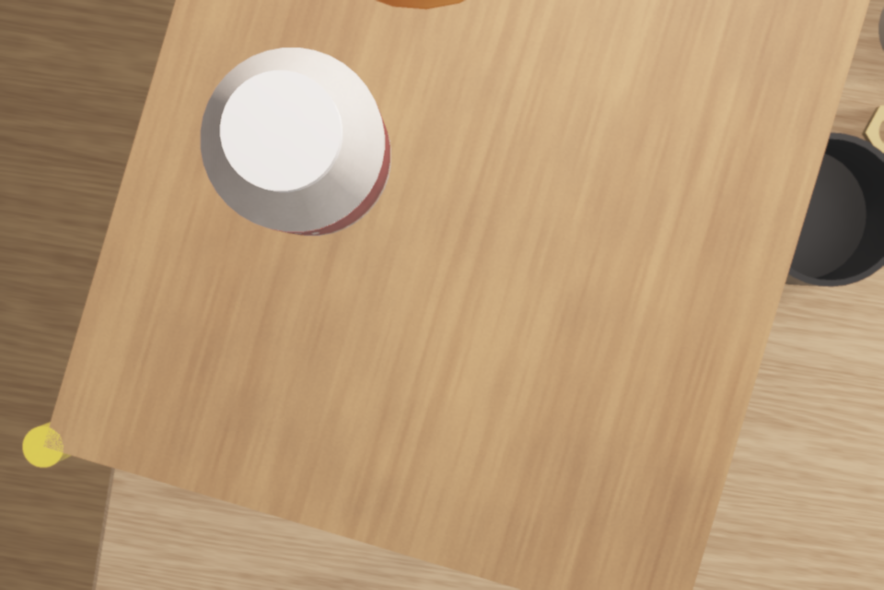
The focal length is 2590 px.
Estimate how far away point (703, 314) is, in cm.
79.4
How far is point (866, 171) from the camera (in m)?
1.235
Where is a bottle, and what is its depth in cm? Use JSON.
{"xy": [296, 143], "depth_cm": 64.6}
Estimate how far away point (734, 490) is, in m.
1.282
